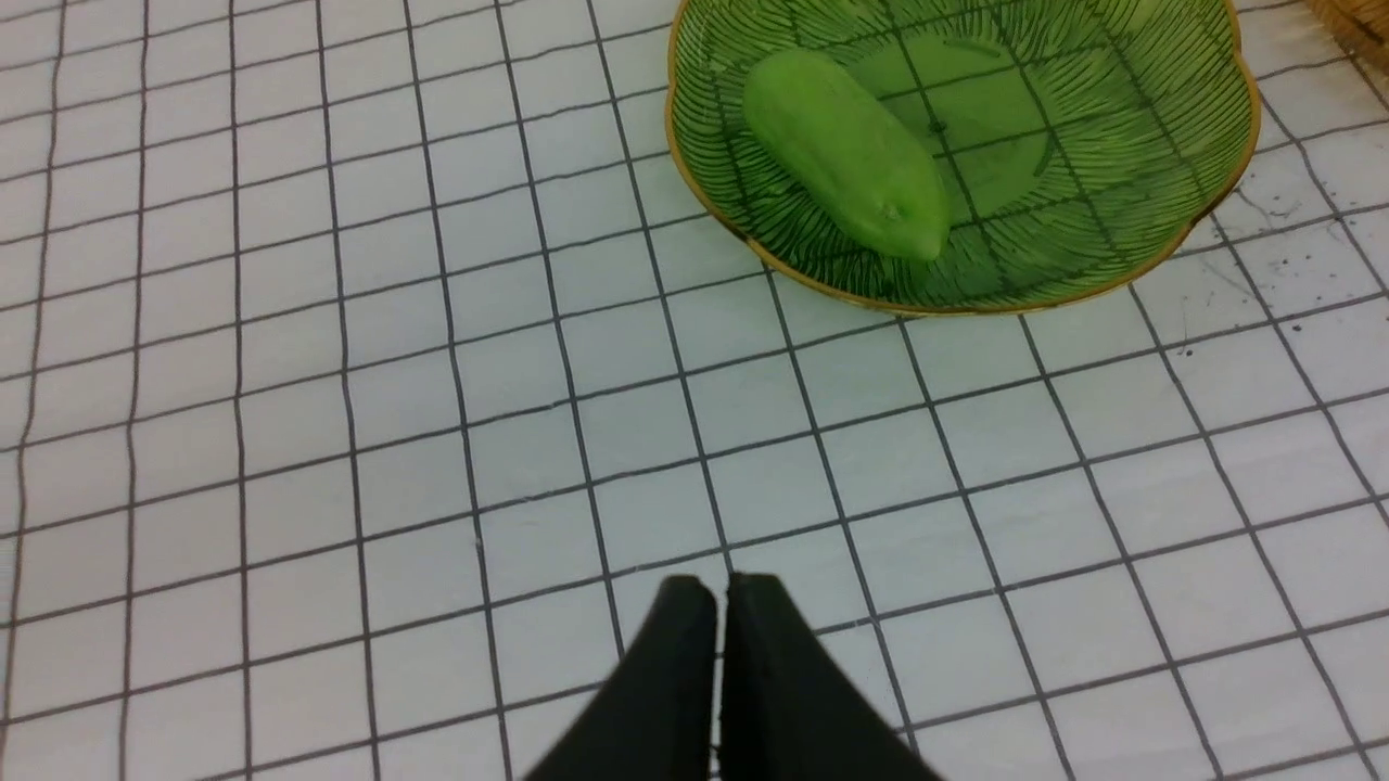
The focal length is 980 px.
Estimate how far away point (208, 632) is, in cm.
38.8
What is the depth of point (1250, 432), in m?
0.384
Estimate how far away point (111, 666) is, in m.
0.386
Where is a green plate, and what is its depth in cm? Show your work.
Location: (1086, 271)
Edges: (674, 158), (1250, 158)
Apparent size = 1250 - 674 = 576 px
Physical size ≈ 23.1 cm
Distance = focal length × physical size / apparent size = 980 × 23.1 / 576 = 39.3 cm
